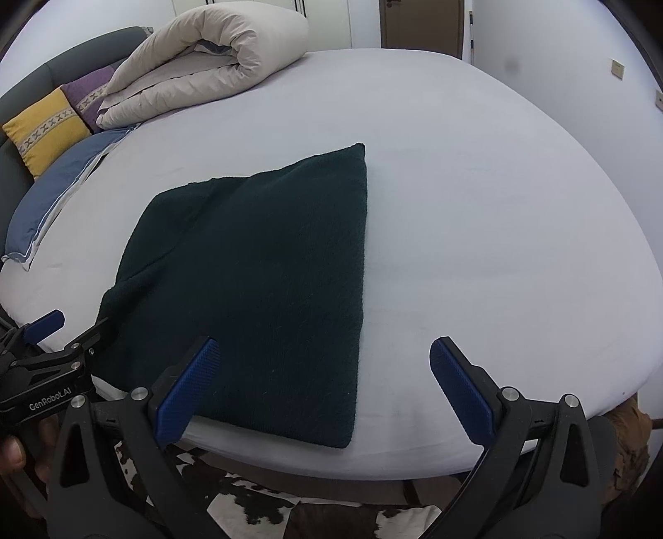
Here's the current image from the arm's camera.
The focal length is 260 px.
Between the point at (511, 346) and the point at (325, 95), the one that comes first in depth is the point at (511, 346).
Of the two, the point at (309, 77) and the point at (243, 370), the one nearest the camera is the point at (243, 370).
Seen from the camera, the point at (301, 374) lies at a depth of 14.6 cm.
Relative to the camera, the point at (171, 398) sits at a depth of 6.8 cm.
The camera sees the point at (493, 281) at a depth of 18.6 cm.
The point at (171, 398) lies at a distance from the point at (493, 281) of about 22.9 cm.
